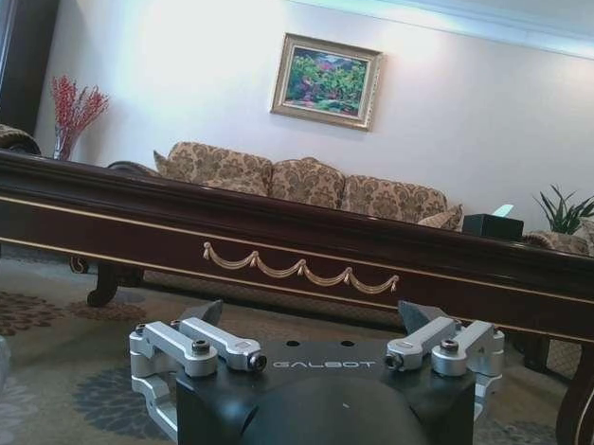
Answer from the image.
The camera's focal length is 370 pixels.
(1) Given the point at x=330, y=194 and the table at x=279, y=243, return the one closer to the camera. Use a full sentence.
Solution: Of the point at x=330, y=194 and the table at x=279, y=243, the lower depth value goes to the table at x=279, y=243.
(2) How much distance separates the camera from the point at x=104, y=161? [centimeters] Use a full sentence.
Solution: The depth of the point at x=104, y=161 is 278.8 cm.
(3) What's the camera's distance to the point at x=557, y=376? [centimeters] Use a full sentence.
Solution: Looking through the camera, the point at x=557, y=376 is about 166.8 cm away.
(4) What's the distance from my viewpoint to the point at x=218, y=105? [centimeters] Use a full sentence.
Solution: The camera sees the point at x=218, y=105 at a depth of 290.0 cm.
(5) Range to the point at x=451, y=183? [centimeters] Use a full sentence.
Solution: The distance from the camera to the point at x=451, y=183 is 295.4 cm.
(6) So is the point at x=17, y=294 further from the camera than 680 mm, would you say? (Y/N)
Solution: Y
